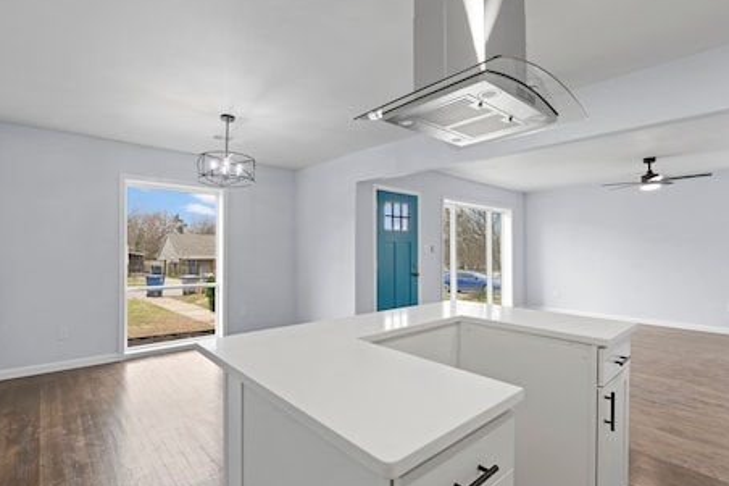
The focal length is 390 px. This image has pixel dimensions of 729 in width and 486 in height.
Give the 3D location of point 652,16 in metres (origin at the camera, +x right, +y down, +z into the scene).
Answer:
(1.47, -1.17, 2.22)

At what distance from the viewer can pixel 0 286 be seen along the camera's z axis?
335 centimetres

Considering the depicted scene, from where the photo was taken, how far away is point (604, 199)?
7427 mm

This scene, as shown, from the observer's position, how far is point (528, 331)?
1.94 meters

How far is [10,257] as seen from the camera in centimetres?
341

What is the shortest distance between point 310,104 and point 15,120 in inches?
112

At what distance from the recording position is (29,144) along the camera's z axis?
3517mm

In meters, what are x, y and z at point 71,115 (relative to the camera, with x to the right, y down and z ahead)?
(-2.70, -1.17, 3.29)

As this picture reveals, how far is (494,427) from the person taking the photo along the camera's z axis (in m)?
1.05

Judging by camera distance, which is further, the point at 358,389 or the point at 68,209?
the point at 68,209

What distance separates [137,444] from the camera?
2.38 m

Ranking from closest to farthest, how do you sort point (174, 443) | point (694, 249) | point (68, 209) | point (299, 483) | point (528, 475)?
point (299, 483), point (528, 475), point (174, 443), point (68, 209), point (694, 249)

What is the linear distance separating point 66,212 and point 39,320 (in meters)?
1.12

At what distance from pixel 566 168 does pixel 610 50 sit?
3594mm

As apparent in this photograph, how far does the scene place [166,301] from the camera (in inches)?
179

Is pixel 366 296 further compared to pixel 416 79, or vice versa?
pixel 366 296

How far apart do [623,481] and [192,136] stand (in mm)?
4310

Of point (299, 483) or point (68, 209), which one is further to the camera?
point (68, 209)

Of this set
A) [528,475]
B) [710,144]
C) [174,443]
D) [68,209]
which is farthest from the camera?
[710,144]

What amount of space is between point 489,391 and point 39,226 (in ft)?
14.5

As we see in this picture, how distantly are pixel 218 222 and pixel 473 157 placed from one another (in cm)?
326

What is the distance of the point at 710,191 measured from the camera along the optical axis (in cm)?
647

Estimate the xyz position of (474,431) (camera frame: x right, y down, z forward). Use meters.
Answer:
(0.26, 0.46, 0.99)
